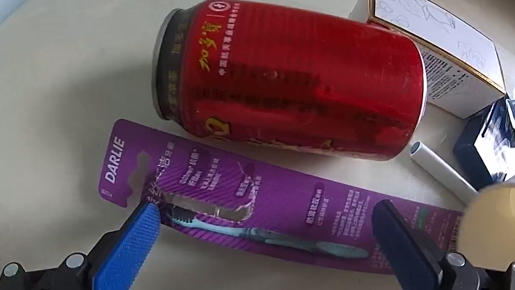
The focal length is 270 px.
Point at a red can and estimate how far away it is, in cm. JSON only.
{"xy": [291, 80], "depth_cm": 8.2}
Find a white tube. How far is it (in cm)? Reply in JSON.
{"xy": [442, 175], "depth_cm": 13.7}
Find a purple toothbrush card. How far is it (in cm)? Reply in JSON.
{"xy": [278, 210], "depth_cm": 11.3}
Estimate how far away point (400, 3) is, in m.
0.118
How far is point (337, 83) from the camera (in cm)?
8.3
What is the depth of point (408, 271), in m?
0.073
